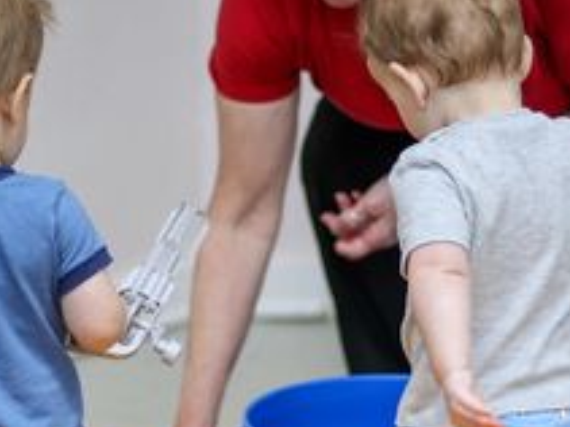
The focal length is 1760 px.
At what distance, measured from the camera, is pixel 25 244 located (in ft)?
5.14

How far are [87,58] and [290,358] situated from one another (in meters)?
0.67

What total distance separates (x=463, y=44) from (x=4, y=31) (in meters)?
0.40

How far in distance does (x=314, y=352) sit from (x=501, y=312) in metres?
1.78

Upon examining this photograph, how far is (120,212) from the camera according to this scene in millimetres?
3399

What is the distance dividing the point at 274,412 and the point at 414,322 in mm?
408

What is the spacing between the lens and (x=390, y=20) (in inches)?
60.8

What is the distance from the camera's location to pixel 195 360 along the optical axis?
2.12 m

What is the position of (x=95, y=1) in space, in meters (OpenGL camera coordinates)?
(-0.35, 0.39, -3.28)

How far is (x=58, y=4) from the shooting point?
10.5 feet

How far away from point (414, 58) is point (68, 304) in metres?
0.38

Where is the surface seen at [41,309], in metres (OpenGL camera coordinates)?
(-0.22, -0.09, -1.59)

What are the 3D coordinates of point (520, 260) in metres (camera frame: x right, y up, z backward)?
(0.21, -0.04, -1.53)

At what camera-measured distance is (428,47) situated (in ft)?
5.05

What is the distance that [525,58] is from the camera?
159cm

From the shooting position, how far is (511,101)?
62.0 inches

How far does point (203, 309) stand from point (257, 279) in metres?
0.08

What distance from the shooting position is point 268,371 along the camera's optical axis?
3187mm
